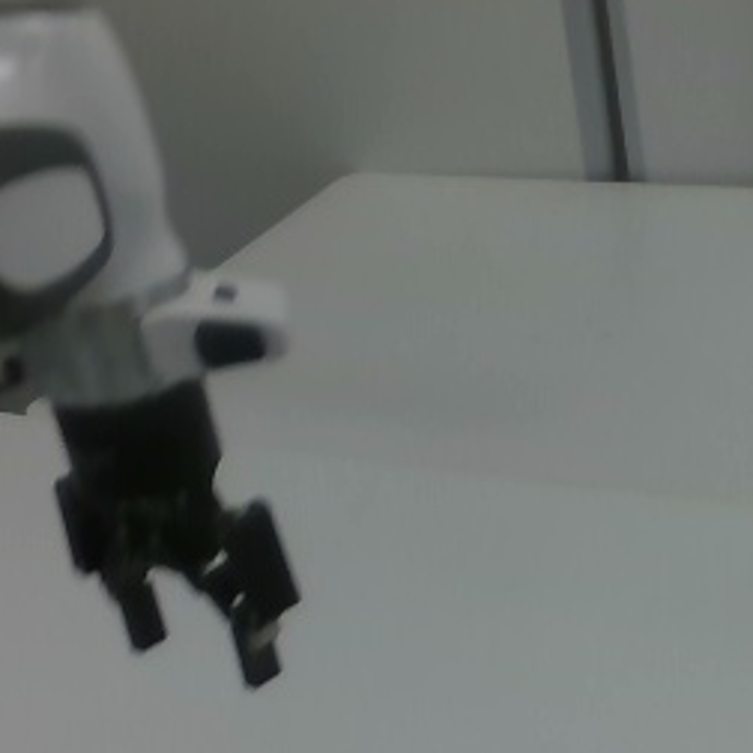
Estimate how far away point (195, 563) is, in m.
0.917
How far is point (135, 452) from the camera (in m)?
0.874
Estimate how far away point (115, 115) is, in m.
0.812
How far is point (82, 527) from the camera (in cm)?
96.4
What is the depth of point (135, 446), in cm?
87.3
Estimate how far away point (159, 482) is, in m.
0.883
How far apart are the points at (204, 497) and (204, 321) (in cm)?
9.4
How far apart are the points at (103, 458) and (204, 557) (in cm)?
7.5
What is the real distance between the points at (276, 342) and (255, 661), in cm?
16.9
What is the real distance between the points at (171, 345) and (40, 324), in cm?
6.0
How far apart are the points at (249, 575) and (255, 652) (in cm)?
5.4
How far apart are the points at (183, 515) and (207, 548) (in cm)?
2.7
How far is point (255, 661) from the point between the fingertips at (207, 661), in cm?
5.4
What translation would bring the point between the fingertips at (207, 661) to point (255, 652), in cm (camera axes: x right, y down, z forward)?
3.4, -0.7, -4.7
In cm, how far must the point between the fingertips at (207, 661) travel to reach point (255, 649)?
6.0
